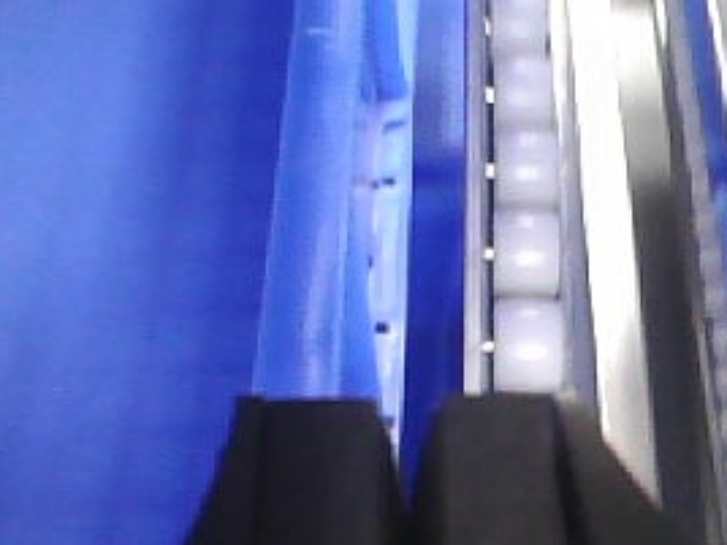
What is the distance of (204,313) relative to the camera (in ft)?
1.336

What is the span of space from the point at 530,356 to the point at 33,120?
0.604 ft

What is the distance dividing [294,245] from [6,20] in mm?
303

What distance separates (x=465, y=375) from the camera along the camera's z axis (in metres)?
0.415

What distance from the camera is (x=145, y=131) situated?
447 mm

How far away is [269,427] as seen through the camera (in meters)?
0.111

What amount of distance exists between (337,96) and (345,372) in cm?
4.9

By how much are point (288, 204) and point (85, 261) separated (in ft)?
0.701

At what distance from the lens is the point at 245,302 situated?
41.1 cm

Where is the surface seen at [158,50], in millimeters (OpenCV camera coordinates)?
(-72, -78, 466)

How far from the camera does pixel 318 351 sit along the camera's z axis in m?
0.207

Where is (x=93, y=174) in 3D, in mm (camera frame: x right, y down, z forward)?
(-88, -32, 439)

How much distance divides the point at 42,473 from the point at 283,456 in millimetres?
290

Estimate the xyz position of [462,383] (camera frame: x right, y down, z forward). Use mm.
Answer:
(30, 34, 414)

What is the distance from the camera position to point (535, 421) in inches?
4.30

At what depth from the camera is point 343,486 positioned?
102 mm

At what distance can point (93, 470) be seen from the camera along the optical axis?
380 millimetres

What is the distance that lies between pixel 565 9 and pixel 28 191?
0.212 m
